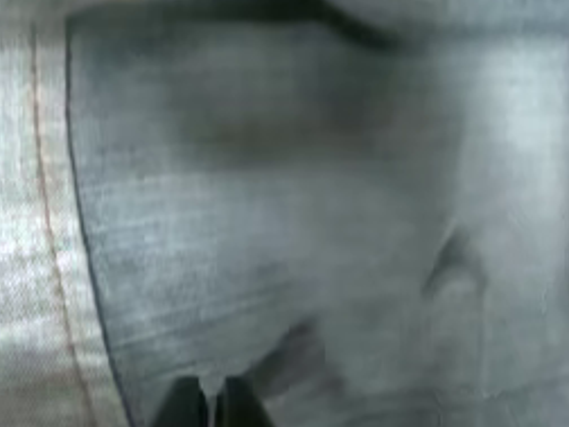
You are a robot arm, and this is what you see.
How far is the point at (x=441, y=378) from me, looking through this camera (centimetres)? No need to be exact. Return JSON.
Answer:
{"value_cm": 18}
What's the distance from my viewpoint to the point at (x=362, y=401) (centimetres)? No need to be exact. Return JSON.
Answer:
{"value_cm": 17}
Tell me the distance from the viewpoint to the point at (x=197, y=75). Report lengths in centimetres. No need to be exact. Return JSON.
Answer:
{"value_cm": 15}
What's the front-to-back distance from the point at (x=7, y=245) to the point at (x=190, y=208), relative to the camera (centimetres)? No need to be exact. Return JSON.
Answer:
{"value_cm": 2}
Depth of the point at (x=355, y=224) from the viewer (centimetres)? No need to be exact. Return JSON.
Answer:
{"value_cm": 17}
Give me the range from the camera to the point at (x=86, y=410). Report lengths in centimetres. No need to be exact. Return JSON.
Answer:
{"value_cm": 14}
